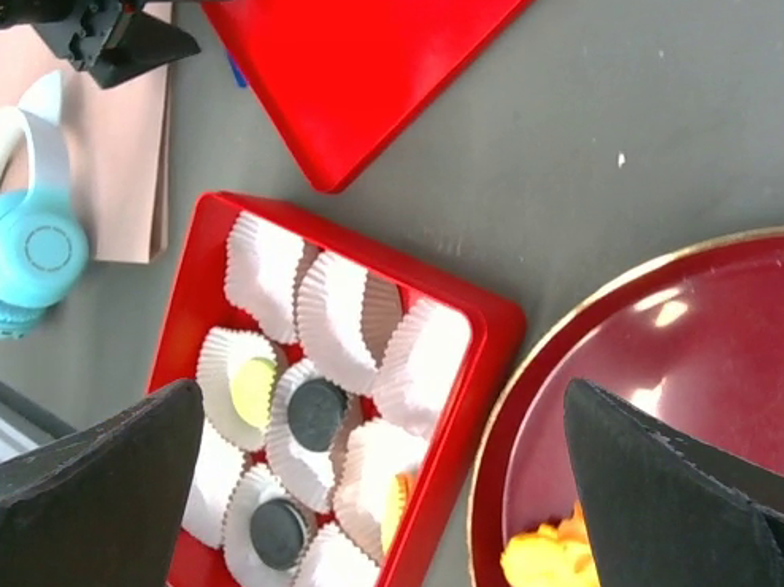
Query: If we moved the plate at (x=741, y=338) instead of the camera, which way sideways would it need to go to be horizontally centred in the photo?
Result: left
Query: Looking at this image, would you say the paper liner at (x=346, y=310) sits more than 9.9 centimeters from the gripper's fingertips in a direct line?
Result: yes
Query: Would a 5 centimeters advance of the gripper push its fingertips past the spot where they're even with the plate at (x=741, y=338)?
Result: no
